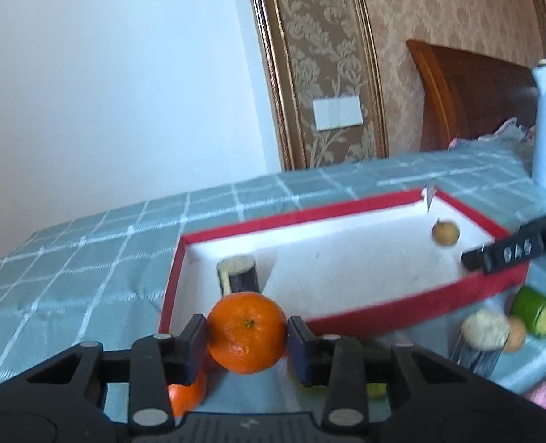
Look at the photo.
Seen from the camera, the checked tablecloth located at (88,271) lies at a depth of 39 centimetres.
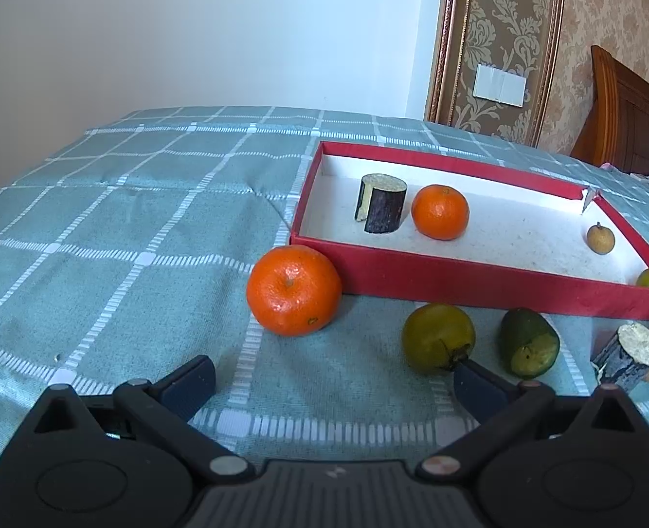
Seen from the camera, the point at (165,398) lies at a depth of 10 centimetres.
